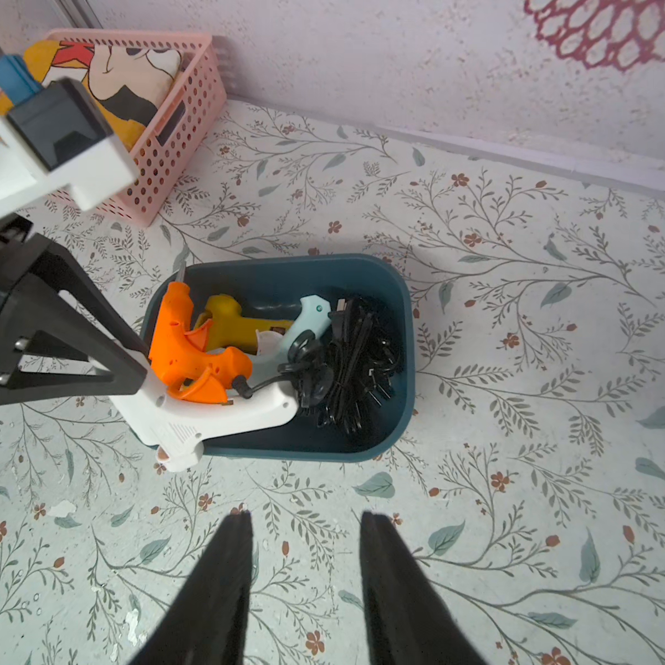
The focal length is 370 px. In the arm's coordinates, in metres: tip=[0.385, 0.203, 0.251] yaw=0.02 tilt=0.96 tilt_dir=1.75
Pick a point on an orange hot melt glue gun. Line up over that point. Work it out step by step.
Orange hot melt glue gun: pixel (181, 361)
Spot straight below the gripper: (371, 534)
Error right in the image ≈ -0.124 m
Error up in the image ≈ 0.105 m
Image right, in the arm's axes = (cos(yaw), sin(yaw)) = (cos(0.02), sin(0.02)) = (1.000, 0.020)
Image up, in the arm's axes = (-sin(yaw), cos(yaw)) = (-0.020, 1.000)
Move = error right × image right + error up × image up = -0.124 × (1.000, 0.020) + 0.105 × (-0.020, 1.000) = (-0.126, 0.103) m
Goal = tip + move = (0.385, 0.203) + (-0.126, 0.103) = (0.259, 0.306) m
Length of the move = √((-0.126)² + 0.103²) = 0.163 m
Lined up to begin with (within 0.02 m)? 0.163 ≥ 0.02, so no
